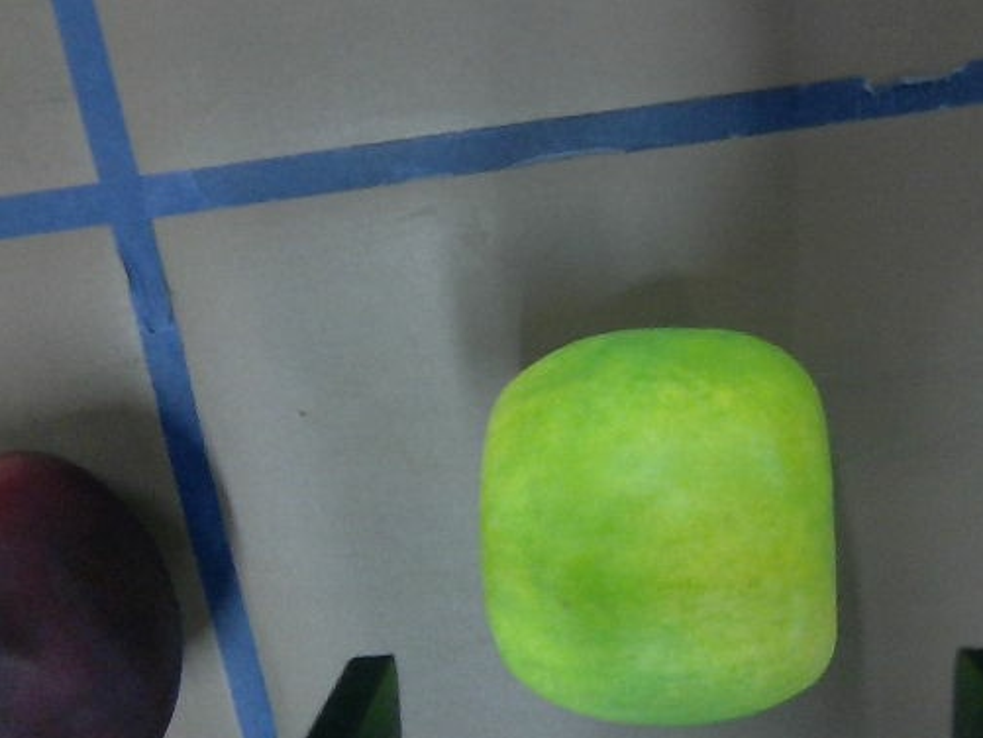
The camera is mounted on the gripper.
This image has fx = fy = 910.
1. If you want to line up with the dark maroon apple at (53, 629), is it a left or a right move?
left
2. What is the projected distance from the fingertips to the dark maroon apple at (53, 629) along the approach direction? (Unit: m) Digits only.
0.027
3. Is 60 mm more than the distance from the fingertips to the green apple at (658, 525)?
yes
